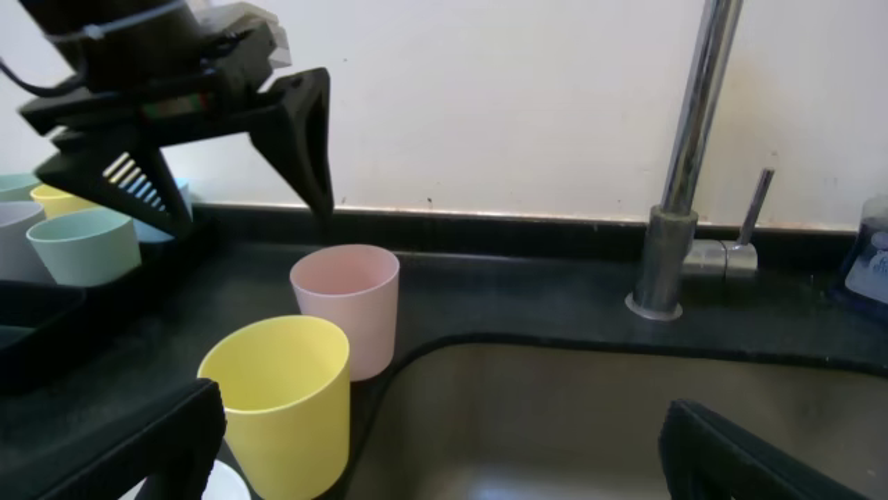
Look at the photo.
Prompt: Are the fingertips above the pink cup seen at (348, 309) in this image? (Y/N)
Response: N

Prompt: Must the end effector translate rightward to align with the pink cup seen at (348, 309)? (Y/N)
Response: N

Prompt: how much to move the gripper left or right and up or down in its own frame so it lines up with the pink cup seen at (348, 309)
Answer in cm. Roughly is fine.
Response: left by 6, down by 10

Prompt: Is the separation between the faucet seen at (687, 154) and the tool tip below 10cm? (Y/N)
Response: N

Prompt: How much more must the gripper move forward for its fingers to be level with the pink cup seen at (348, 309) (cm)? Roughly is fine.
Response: 17

